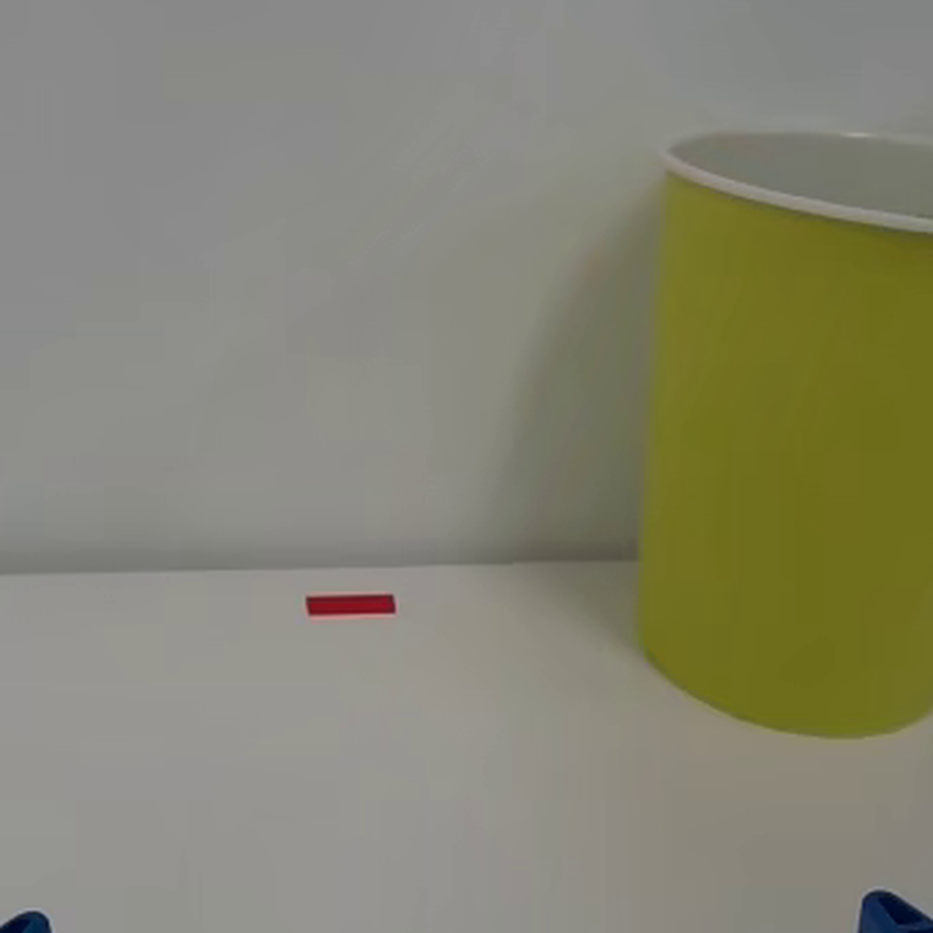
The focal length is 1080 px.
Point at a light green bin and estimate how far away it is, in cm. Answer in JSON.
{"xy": [863, 486], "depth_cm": 41.7}
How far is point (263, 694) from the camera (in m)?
0.49
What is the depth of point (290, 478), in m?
0.58
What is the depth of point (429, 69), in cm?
48.1
